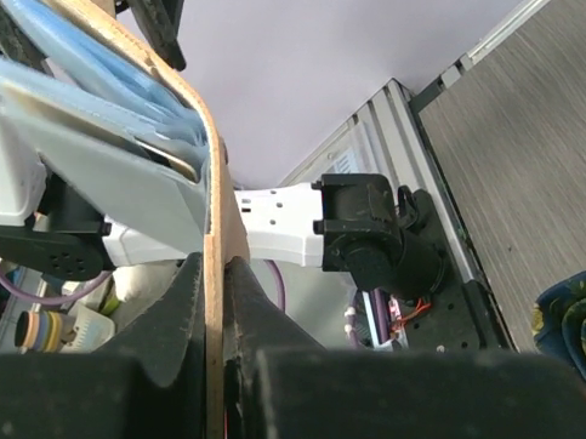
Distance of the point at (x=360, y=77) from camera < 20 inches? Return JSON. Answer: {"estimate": false}
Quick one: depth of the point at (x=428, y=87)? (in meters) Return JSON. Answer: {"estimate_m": 0.708}
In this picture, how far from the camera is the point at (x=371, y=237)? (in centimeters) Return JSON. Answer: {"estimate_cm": 45.1}
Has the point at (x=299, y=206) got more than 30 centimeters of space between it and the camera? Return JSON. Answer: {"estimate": true}
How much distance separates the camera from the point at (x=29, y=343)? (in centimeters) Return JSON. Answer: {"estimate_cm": 316.8}
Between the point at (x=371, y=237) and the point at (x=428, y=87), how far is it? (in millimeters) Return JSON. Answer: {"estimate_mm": 337}
